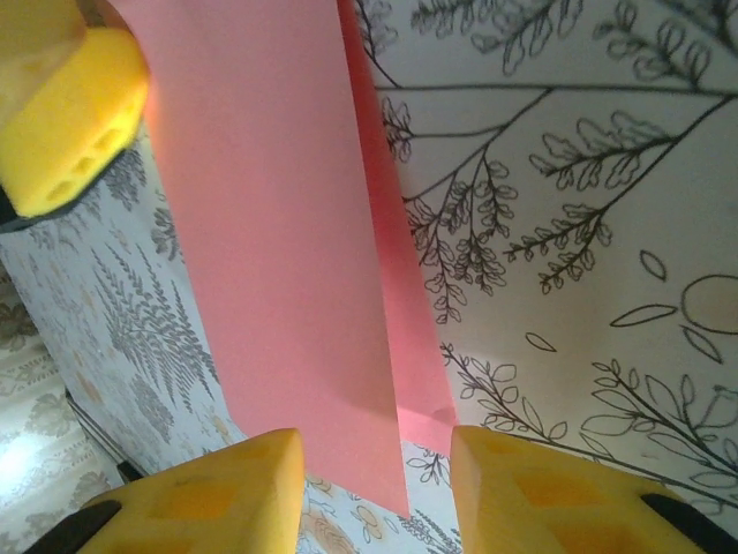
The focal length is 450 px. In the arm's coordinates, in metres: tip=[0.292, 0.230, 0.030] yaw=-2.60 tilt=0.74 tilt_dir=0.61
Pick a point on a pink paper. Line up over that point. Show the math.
Pink paper: at (251, 118)
Going straight down, the gripper lands at: (430, 400)
Offset right in the image ~ -0.054 m
Offset up in the image ~ 0.058 m
Image right, in the arm's axes = (cos(yaw), sin(yaw)) = (cos(-2.60), sin(-2.60)) = (-0.857, -0.516)
Image up, in the arm's axes = (-sin(yaw), cos(yaw)) = (0.516, -0.857)
Move = offset right * image right + offset up * image up = -0.054 * (-0.857, -0.516) + 0.058 * (0.516, -0.857) = (0.076, -0.022) m
New position = tip + move = (0.292, 0.230) + (0.076, -0.022) = (0.368, 0.208) m
Distance to move = sqrt(0.076**2 + (-0.022)**2) = 0.079 m
Lined up already (within 0.02 m)? 0.079 >= 0.02, so no
